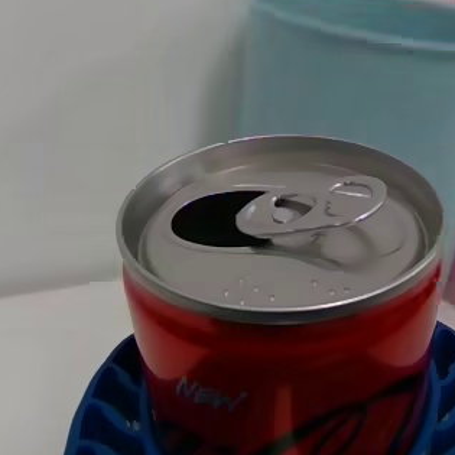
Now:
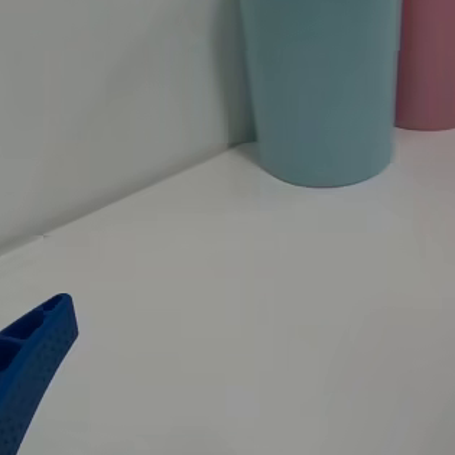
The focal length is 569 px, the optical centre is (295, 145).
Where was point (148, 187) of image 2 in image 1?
[52, 295]
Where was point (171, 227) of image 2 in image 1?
[38, 380]
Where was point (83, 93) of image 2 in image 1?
out of view
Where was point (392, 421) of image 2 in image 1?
out of view
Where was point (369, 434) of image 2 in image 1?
out of view
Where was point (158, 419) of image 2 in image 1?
out of view
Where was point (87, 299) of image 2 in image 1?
out of view
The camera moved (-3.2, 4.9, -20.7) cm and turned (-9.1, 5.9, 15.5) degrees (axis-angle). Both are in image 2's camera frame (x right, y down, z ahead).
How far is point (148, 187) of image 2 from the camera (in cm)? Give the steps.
In image 1: (52, 295)
Lens distortion: small
With the camera's turn undone = (52, 295) rotated by (9.1, -5.9, -15.5) degrees = (29, 274)
Shift in x = 29 - 148 = -119 px
Pixels from centre = 29 - 295 = -266 px
Depth = (focal length × move right - pixels from centre × move ahead) / shift = (569 × (-3.2) - (-266) × (-20.7)) / (-119) = (-1820.8 - 5506.2) / (-119) = -7327 / (-119) = 61.6 cm
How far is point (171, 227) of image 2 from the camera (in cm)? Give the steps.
In image 1: (38, 380)
Lens distortion: small
With the camera's turn undone = (38, 380) rotated by (9.1, -5.9, -15.5) degrees = (44, 355)
Shift in y = 355 - 227 = 128 px
Pixels from centre = 355 - 145 = 210 px
Depth = (focal length × move down - pixels from centre × move ahead) / shift = (569 × 4.9 - 210 × (-20.7)) / 128 = (2788.1 - (-4347)) / 128 = 7135.1 / 128 = 55.7 cm
